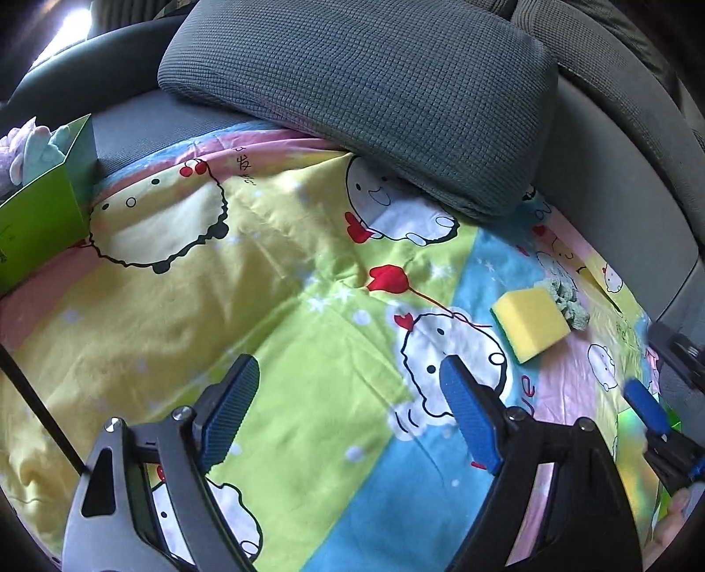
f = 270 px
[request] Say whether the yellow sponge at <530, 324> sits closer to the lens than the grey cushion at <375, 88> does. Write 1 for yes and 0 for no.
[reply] 1
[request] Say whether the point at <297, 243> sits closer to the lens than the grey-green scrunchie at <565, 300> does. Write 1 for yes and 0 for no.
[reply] 1
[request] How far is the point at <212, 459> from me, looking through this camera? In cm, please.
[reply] Its depth is about 6.1cm.
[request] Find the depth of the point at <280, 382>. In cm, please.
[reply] 16.1cm.
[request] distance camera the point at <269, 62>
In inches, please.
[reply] The depth is 9.5in.
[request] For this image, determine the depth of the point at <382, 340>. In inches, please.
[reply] Maybe 7.4in.
